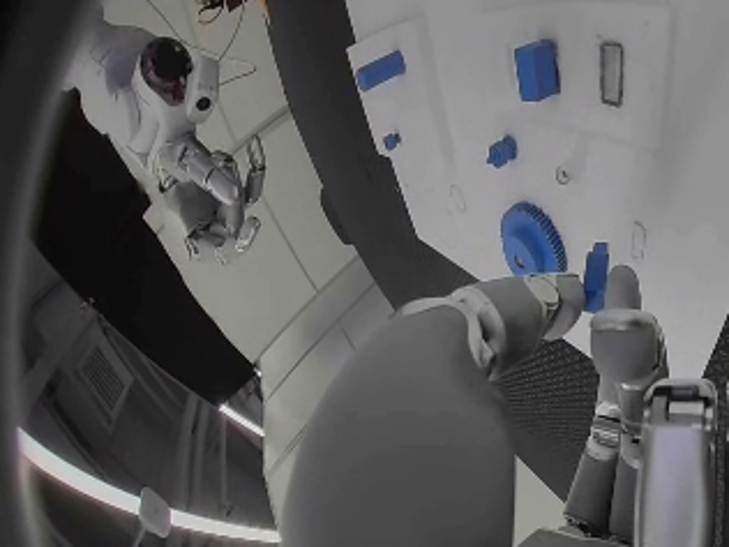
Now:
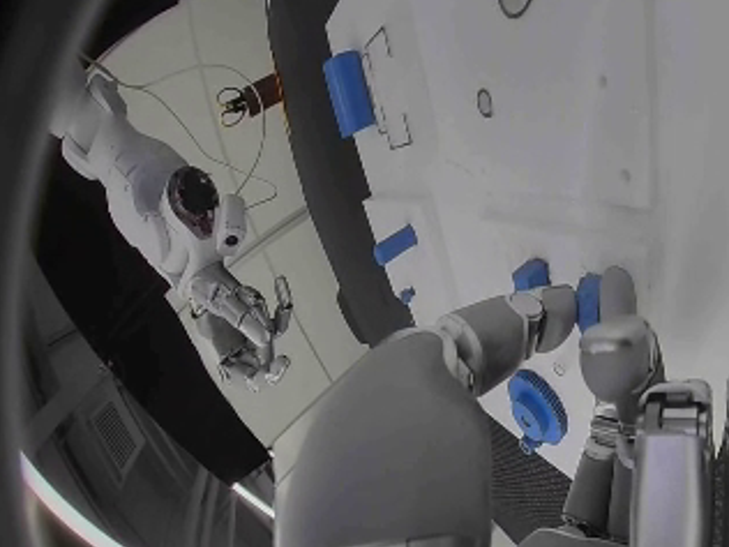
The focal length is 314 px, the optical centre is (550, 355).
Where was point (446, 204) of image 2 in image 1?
[440, 15]
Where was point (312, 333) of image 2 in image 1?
[290, 232]
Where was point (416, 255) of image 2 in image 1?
[403, 87]
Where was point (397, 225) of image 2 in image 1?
[383, 51]
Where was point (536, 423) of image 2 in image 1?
[531, 259]
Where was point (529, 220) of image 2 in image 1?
[536, 1]
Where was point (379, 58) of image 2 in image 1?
out of view
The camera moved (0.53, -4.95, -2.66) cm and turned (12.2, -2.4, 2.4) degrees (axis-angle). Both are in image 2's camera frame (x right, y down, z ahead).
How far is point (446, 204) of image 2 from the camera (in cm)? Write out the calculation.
In image 1: (440, 15)
Lens distortion: too large to triangulate
Depth by eye ≈ 21.5 cm
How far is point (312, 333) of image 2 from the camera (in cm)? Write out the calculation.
In image 1: (290, 232)
Lens distortion: too large to triangulate
Depth by eye ≈ 133.2 cm
